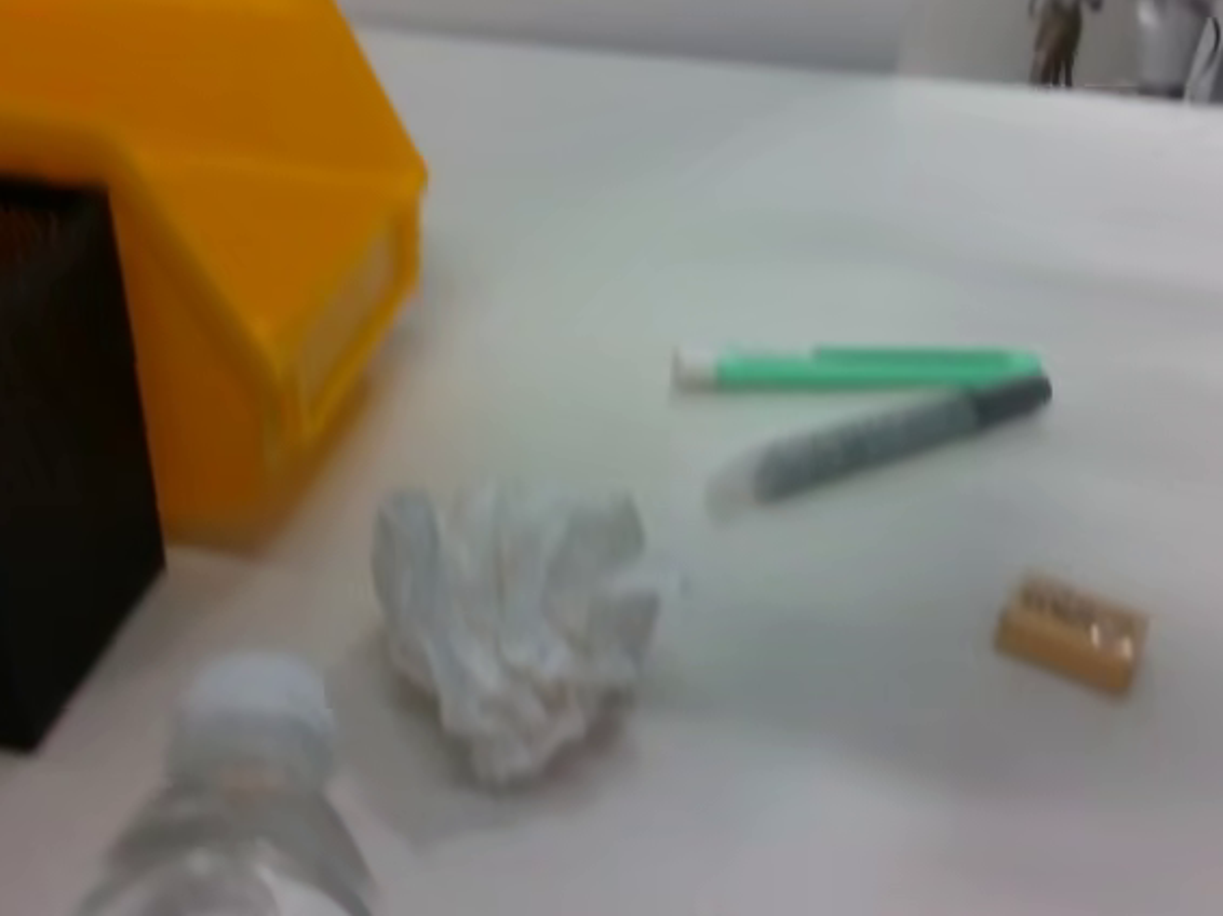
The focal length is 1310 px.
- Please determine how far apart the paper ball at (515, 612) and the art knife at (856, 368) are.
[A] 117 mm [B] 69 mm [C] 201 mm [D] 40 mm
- C
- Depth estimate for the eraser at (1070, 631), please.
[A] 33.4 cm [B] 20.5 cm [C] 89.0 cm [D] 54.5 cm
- A
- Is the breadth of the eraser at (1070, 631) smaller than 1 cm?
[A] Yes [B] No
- B
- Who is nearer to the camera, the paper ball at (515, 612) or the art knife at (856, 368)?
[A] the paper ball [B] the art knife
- A
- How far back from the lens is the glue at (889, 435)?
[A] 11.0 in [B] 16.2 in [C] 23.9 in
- B
